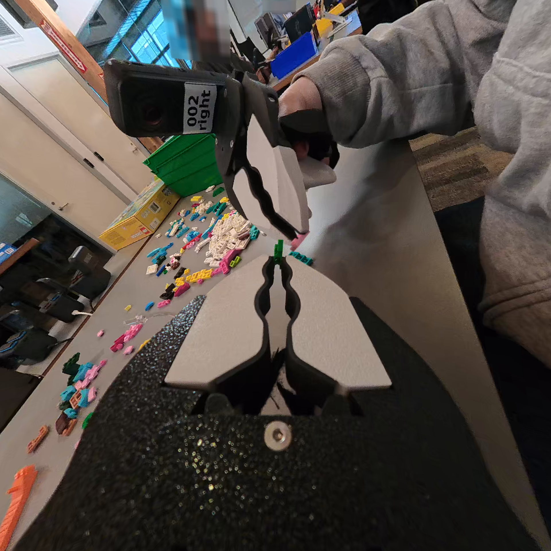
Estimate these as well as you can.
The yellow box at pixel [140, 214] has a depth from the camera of 0.586 m.
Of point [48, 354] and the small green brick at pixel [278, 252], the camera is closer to the small green brick at pixel [278, 252].
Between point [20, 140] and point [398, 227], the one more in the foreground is point [398, 227].
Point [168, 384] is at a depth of 0.063 m.
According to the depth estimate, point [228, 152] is 0.197 m from the camera.
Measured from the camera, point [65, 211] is 3.338 m away.
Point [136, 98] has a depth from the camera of 0.160 m.
